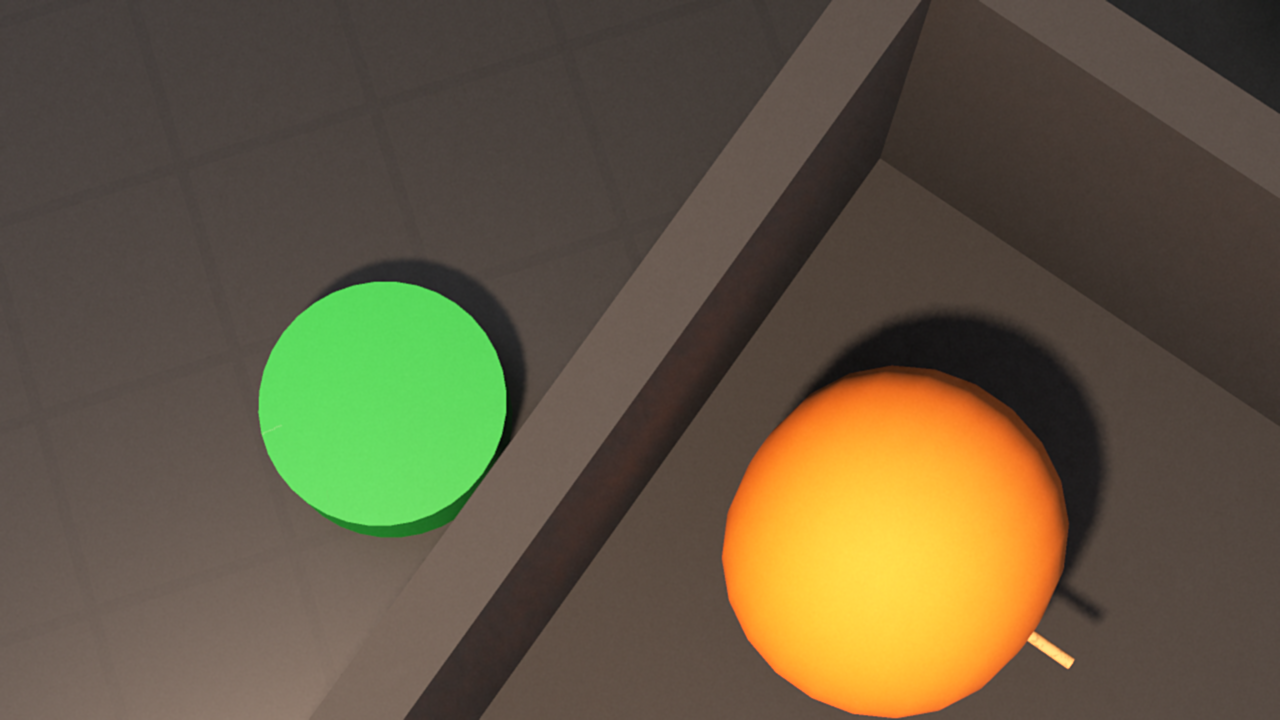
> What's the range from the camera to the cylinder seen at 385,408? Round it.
approx. 20 inches
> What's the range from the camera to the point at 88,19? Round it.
approx. 21 inches
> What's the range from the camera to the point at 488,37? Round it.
approx. 21 inches
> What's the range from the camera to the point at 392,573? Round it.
approx. 20 inches
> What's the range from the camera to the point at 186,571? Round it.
approx. 20 inches
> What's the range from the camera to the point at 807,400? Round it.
approx. 19 inches
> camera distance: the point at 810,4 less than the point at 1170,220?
no
